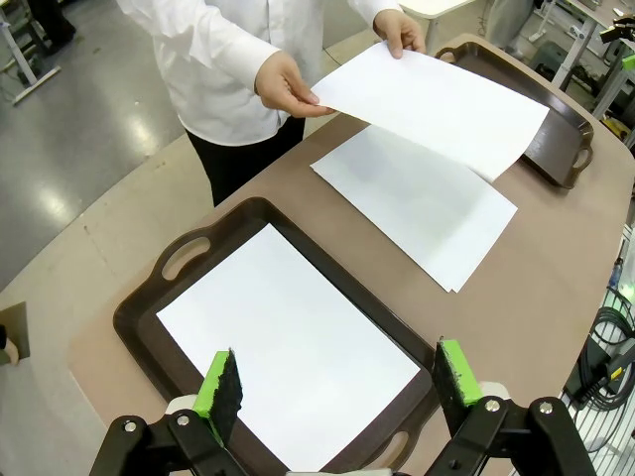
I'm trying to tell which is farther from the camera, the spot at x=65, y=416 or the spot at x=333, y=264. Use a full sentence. Of the pair the spot at x=65, y=416 and the spot at x=333, y=264, the one farther out is the spot at x=65, y=416.
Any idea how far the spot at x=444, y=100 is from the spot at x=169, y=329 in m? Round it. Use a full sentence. The Euclidean distance from the spot at x=444, y=100 to the spot at x=169, y=329 measures 0.46 metres.
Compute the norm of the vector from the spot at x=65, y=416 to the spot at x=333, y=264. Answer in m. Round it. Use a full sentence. The spot at x=65, y=416 and the spot at x=333, y=264 sit about 1.35 metres from each other.
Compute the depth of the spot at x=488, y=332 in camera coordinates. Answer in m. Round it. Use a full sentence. From where the picture was taken, the spot at x=488, y=332 is about 0.47 metres away.
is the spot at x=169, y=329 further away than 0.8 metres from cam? No.
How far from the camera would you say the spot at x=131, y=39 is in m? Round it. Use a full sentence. Looking through the camera, the spot at x=131, y=39 is about 2.03 metres away.
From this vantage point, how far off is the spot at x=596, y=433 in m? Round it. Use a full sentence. The camera sees the spot at x=596, y=433 at a depth of 0.53 metres.
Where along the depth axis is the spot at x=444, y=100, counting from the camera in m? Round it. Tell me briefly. The scene depth at the spot at x=444, y=100 is 0.38 metres.
